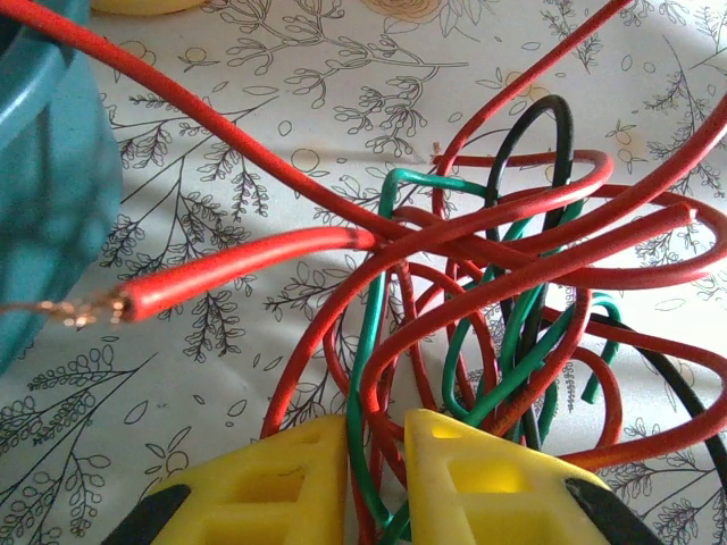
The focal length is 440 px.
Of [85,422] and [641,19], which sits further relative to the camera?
[641,19]

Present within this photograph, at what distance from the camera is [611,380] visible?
111 mm

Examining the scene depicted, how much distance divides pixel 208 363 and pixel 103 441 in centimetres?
2.8

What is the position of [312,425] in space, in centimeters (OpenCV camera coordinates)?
(-1.0, 2.9, 8.4)

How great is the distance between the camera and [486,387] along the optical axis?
108 millimetres

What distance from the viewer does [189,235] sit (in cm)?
12.5

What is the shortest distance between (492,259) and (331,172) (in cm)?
8.2

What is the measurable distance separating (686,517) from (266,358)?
0.12 m

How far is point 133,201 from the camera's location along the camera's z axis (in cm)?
12.6

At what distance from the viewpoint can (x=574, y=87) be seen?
7.03 inches

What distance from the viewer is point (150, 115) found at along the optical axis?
0.451 feet

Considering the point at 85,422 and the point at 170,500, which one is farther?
the point at 85,422

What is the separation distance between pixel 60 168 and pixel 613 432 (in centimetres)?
13.2

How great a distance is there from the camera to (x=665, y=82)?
7.51 inches

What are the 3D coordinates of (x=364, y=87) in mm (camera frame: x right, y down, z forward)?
(-1, -66, 158)

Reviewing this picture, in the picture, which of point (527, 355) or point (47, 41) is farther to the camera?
point (527, 355)

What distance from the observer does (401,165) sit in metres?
0.15

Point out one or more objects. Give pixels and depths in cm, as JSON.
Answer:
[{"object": "floral tablecloth", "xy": [284, 91], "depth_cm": 15.1}, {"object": "teal oval tray", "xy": [46, 170], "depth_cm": 7.9}]
